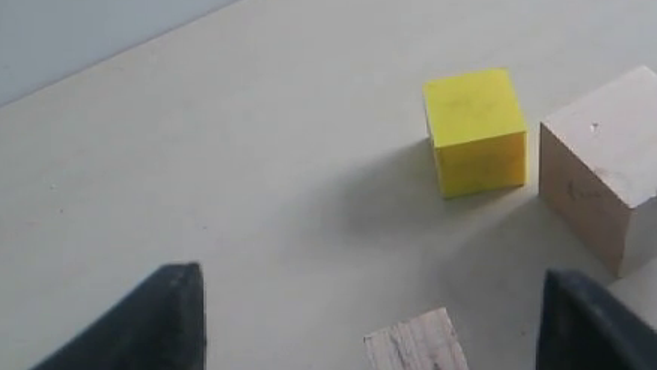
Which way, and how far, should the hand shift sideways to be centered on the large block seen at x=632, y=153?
Right 148 millimetres.
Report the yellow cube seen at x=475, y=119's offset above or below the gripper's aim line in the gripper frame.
Down 95 millimetres.
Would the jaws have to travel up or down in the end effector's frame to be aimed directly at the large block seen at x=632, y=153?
Down.
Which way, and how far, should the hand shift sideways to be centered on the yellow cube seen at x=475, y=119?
Right 67 millimetres.
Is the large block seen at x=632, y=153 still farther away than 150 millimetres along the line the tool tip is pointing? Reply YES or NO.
YES.
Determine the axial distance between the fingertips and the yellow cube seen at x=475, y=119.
354 millimetres.
